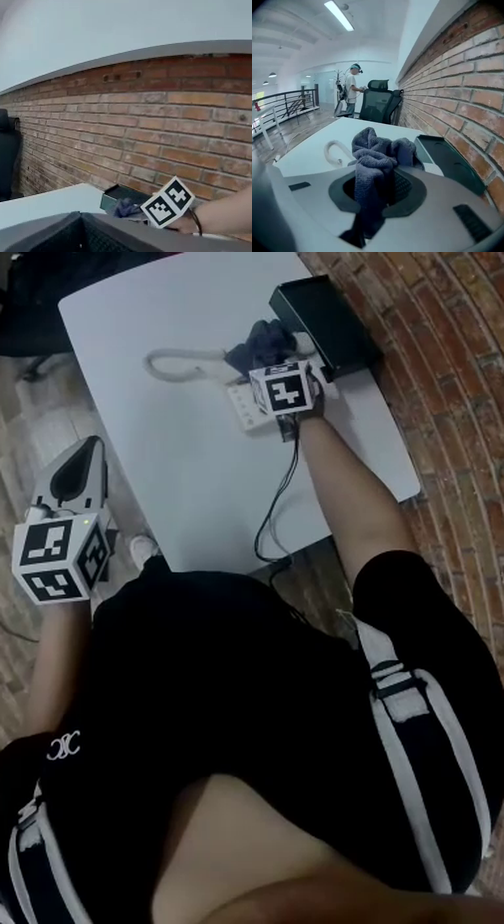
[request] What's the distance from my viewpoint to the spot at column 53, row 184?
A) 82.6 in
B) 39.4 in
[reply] B
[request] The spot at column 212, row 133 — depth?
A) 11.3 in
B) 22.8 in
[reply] B
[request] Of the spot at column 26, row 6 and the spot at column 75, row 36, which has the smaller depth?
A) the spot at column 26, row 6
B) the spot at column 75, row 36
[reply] B
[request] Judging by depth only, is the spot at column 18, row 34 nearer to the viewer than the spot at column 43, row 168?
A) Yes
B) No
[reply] B
